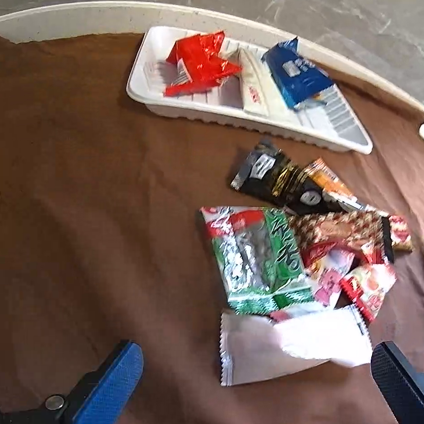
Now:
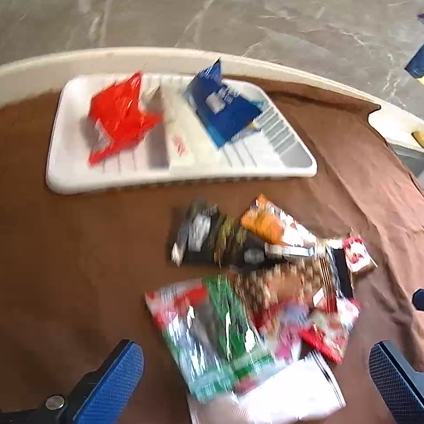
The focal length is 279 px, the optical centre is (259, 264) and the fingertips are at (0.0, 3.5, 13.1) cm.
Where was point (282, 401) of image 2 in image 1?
[313, 343]
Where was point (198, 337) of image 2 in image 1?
[246, 256]
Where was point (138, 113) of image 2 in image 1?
[220, 60]
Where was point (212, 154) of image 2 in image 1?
[282, 110]
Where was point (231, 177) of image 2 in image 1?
[295, 133]
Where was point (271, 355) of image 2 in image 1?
[311, 294]
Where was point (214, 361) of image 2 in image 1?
[257, 283]
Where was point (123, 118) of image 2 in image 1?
[207, 61]
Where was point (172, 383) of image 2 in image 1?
[210, 295]
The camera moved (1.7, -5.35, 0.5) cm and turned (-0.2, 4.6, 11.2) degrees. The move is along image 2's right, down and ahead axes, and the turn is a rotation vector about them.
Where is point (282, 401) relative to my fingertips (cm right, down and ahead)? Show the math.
In image 1: (313, 343)
Lens distortion: too large to triangulate
Depth by eye: about 17.4 cm
Right of the camera: about 1.6 cm
Down from the camera: about 9.4 cm
From the fingertips = (right, down, depth) - fingertips = (1.6, 9.4, 17.4) - (0.0, 3.5, 13.1) = (1.6, 5.9, 4.3) cm
If I closed now, would that point be between the fingertips? no
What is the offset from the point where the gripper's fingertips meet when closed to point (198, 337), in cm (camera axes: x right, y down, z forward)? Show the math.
In image 1: (246, 256)
Lens distortion: small
With the camera's turn undone = (246, 256) rotated by (0.2, -4.6, -11.2) degrees = (222, 260)
Disparity in y = 260 - 337 = -77 px
Pixels from centre = 260 - 264 = -4 px
Depth = (focal length * move down - pixels from centre * move ahead) / disparity = (279 * (-5.35) - (-4) * 0.5) / (-77) = (-1492.65 - (-2)) / (-77) = -1490.65 / (-77) = 19.4 cm
Right of the camera: about -4.4 cm
Down from the camera: about 5.3 cm
From the fingertips = (right, down, depth) - fingertips = (-4.4, 5.3, 19.4) - (0.0, 3.5, 13.1) = (-4.4, 1.8, 6.3) cm
If I closed now, would that point be between the fingertips? no
